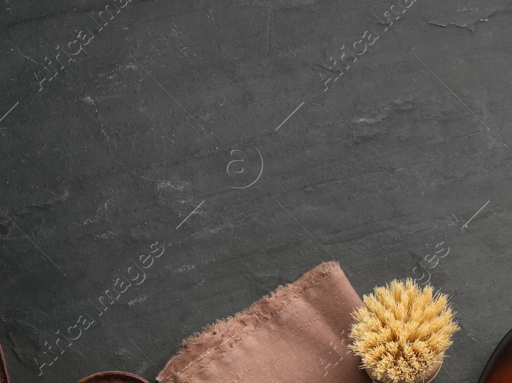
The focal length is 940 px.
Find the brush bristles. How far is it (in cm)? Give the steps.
Location: (402, 331)
Endpoints: (364, 367), (443, 294)
Span in pixels = √((443 − 364)² + (367 − 294)²) = 108 px
Real span ≈ 5.9 cm
Distance from the camera = focal length × real span / span in pixels = 940 × 5.9 / 108 = 51.4 cm
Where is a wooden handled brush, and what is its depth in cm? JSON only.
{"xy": [394, 365], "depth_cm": 51.1}
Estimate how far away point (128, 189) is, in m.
0.567
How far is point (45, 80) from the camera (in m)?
0.572
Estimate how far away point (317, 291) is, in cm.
54.8
